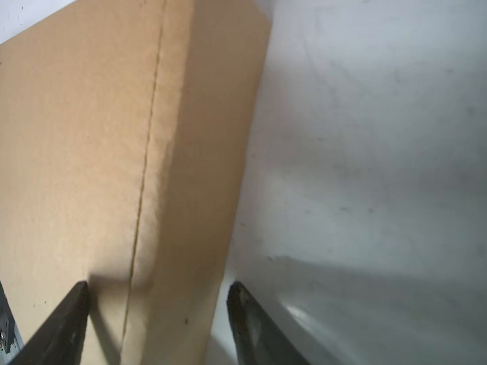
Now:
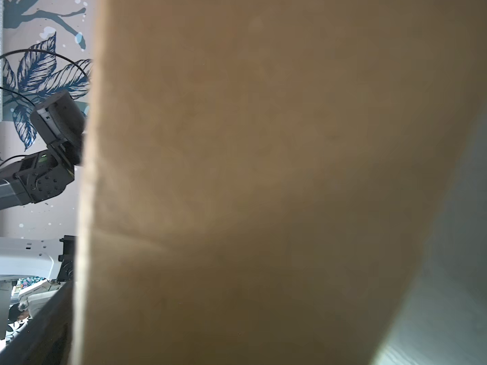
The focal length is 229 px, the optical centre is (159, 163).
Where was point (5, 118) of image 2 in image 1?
out of view
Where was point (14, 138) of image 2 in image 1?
out of view
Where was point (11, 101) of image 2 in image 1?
out of view
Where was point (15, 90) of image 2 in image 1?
out of view
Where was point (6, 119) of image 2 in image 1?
out of view
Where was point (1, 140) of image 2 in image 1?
out of view
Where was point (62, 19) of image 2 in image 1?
out of view
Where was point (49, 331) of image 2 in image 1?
on the gripper
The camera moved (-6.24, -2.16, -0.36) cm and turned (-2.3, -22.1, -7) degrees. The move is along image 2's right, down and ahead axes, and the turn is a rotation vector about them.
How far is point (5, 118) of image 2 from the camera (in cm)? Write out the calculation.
Match in image 1: out of view, so can't triangulate
Depth by eye ≈ 66.9 cm
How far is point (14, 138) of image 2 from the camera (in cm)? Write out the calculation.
Match in image 1: out of view, so can't triangulate
Depth by eye ≈ 69.2 cm
